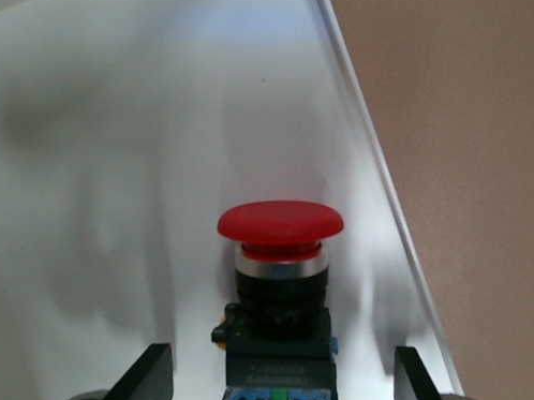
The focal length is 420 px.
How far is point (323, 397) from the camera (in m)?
0.14
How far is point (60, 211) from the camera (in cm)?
17.0
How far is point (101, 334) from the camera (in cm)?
17.6
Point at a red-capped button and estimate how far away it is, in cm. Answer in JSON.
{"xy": [277, 228], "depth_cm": 13.0}
